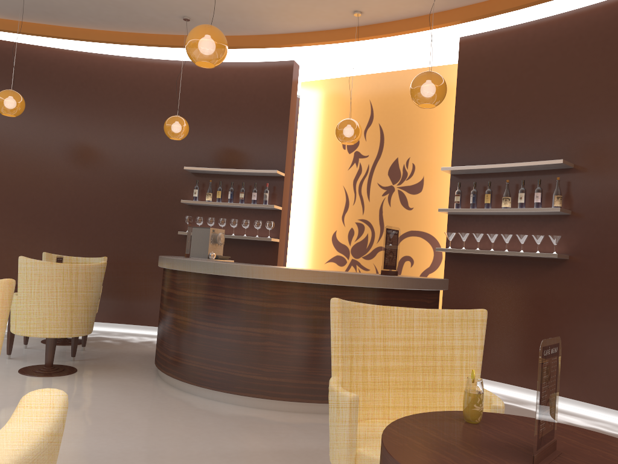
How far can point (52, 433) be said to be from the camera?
0.51m

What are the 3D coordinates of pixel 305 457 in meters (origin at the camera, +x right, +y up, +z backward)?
(-0.02, -1.35, -3.21)

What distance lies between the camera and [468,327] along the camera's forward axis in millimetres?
2478

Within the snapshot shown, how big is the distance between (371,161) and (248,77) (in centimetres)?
203

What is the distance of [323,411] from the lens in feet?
13.6

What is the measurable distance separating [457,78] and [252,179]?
2882 millimetres

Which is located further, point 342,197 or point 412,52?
point 342,197

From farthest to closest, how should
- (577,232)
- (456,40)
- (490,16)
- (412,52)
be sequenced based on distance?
(412,52)
(456,40)
(490,16)
(577,232)

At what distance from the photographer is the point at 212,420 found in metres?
3.77

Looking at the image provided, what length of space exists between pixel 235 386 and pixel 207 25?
267 centimetres

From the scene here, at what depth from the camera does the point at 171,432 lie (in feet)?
11.3

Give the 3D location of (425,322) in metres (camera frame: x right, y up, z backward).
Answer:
(0.56, -0.44, -2.59)

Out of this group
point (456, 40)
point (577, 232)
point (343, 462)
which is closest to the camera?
point (343, 462)

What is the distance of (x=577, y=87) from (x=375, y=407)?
13.4 ft

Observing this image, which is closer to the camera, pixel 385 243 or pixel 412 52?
pixel 385 243

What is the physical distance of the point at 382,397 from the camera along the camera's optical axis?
2534 millimetres

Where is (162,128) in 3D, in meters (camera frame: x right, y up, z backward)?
(-2.04, 1.44, -7.44)

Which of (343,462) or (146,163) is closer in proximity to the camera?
(343,462)

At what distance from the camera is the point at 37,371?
184 inches

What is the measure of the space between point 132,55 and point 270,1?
2688 mm

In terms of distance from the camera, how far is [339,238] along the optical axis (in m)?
7.44

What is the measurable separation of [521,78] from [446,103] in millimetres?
1369

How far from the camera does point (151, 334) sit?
7249mm
